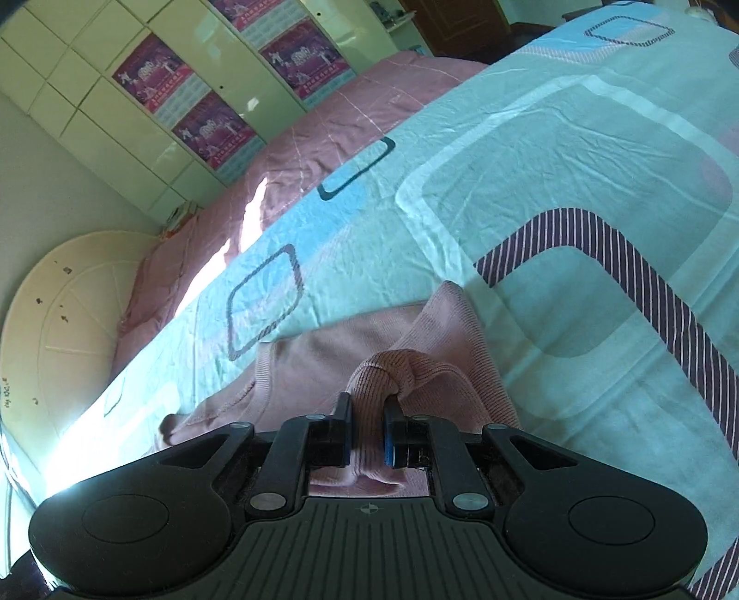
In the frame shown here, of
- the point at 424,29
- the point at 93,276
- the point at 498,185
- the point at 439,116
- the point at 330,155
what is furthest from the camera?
the point at 424,29

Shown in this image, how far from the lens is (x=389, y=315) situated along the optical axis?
23.3cm

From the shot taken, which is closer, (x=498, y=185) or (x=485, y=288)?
(x=485, y=288)

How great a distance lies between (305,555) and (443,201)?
261 mm

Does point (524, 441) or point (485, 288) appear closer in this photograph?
point (524, 441)

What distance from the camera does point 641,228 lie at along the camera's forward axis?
0.511ft

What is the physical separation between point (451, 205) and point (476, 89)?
20.0cm

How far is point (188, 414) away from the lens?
32.4cm

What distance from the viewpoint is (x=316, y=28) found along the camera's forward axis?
155.0cm

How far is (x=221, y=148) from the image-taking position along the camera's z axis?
196.2 cm

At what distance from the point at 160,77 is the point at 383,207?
2.24m

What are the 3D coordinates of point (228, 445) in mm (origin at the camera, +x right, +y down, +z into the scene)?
(-35, 31, 77)

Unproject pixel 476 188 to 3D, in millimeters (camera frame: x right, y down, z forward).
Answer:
(83, -101, 246)

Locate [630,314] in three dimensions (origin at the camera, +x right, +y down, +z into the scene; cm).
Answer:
(13.8, -0.3, 14.4)

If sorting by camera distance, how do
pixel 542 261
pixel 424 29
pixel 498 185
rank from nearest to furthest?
pixel 542 261
pixel 498 185
pixel 424 29

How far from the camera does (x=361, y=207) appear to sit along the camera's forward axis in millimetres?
324

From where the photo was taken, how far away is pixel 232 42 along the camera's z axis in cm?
146.0

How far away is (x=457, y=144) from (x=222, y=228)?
1.36 meters

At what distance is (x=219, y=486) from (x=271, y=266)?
0.33m

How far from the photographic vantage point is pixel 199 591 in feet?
0.11

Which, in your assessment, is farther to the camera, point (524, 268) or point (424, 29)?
point (424, 29)

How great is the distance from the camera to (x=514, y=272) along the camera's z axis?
19.8cm

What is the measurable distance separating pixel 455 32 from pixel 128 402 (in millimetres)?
3094
